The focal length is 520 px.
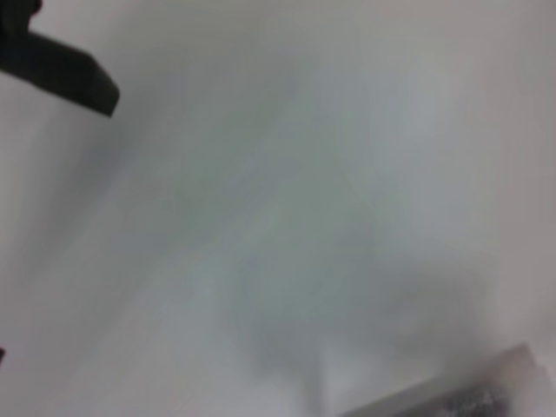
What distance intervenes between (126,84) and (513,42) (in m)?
0.158

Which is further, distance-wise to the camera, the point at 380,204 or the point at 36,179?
the point at 36,179

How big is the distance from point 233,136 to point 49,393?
14.0 centimetres

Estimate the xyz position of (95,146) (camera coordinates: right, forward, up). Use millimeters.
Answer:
(-83, 234, 28)

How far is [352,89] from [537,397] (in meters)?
0.133

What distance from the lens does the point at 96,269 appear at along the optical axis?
0.232 metres

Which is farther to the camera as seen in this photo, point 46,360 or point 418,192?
point 46,360

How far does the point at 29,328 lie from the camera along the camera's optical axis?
0.784 feet

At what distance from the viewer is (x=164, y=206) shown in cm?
22.6

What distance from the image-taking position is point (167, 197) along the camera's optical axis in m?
0.225

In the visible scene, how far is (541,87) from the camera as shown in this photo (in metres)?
0.194

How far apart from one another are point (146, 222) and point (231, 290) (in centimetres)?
4.8

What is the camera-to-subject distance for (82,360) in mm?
232

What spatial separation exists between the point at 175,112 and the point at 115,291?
0.269 ft

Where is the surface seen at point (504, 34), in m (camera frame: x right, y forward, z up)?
(0.082, 0.197, 0.065)

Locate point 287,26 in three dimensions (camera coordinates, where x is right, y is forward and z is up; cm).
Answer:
(0.2, 21.6, 7.5)

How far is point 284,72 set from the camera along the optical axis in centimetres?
21.5

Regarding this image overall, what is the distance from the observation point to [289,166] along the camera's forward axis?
21.4 cm

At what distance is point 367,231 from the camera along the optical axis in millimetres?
206

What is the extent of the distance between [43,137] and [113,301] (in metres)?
0.080
